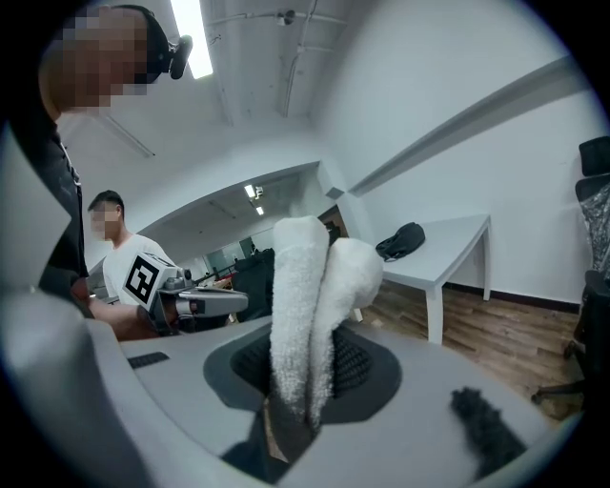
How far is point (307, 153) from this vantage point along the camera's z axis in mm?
2119

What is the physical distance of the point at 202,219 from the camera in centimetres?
533.0

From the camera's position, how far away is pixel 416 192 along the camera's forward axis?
48.26 inches

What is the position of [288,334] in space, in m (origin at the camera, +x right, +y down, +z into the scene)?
(-0.010, 0.045, 0.066)

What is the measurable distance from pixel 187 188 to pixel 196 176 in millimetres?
225

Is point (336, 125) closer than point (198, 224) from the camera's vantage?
Yes

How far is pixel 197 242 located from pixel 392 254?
22.732ft

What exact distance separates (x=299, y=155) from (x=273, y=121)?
2.694ft

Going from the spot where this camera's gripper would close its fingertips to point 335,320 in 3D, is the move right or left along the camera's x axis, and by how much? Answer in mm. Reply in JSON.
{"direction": "right", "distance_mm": 23}

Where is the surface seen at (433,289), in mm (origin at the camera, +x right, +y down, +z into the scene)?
(491, 172, 443)

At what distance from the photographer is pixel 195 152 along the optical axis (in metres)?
1.706

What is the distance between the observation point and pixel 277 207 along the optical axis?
625.2 cm

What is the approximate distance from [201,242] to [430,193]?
714.6cm

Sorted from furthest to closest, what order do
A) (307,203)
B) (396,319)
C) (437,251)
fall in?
(307,203) > (396,319) > (437,251)

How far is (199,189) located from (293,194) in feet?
12.963

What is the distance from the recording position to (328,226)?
9.341 ft

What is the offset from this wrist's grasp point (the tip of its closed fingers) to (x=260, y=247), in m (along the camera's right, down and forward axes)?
(-2.114, 0.041, 6.269)

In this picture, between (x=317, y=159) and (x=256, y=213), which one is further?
(x=256, y=213)

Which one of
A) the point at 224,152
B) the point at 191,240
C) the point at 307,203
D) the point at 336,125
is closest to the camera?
the point at 336,125

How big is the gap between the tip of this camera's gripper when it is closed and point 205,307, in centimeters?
14.7

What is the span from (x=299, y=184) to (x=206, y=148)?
2848mm

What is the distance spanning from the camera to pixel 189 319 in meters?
0.166

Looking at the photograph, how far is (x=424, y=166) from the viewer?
1.017 meters

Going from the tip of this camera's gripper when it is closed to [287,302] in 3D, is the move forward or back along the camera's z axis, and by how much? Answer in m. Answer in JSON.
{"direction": "back", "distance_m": 0.035}

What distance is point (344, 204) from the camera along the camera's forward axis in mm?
2298

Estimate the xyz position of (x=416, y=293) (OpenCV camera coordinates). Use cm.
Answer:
(126.5, 55.6, 139.7)

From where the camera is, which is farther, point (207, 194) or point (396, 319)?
point (207, 194)
